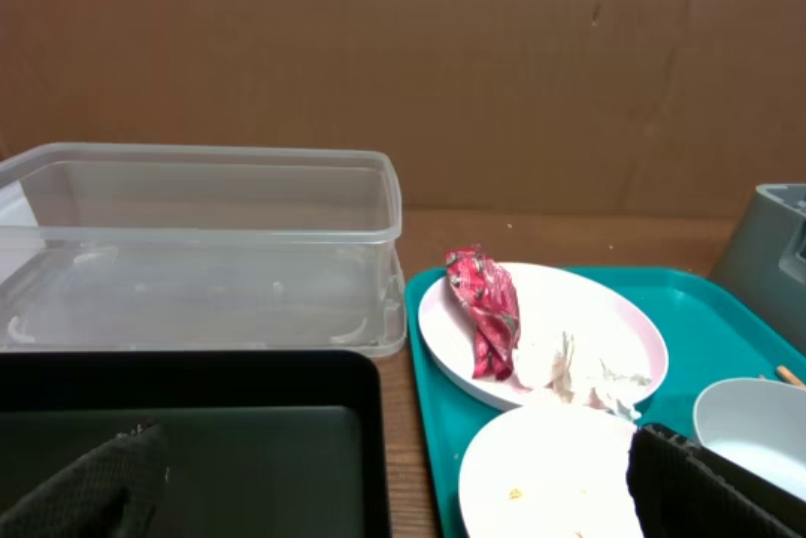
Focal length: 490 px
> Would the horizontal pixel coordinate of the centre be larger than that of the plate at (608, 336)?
No
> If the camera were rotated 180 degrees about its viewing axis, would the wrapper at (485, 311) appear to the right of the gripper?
No
